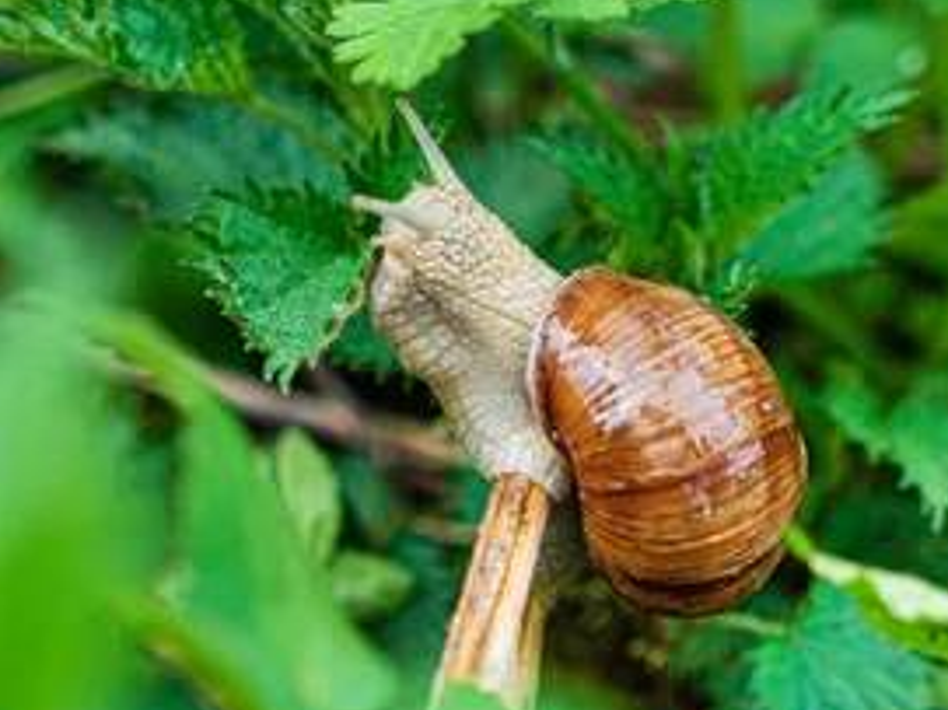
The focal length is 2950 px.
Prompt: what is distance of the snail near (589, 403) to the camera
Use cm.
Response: 31.0 cm

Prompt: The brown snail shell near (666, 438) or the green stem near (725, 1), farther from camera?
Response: the green stem

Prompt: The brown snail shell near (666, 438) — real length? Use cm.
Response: 3.8 cm

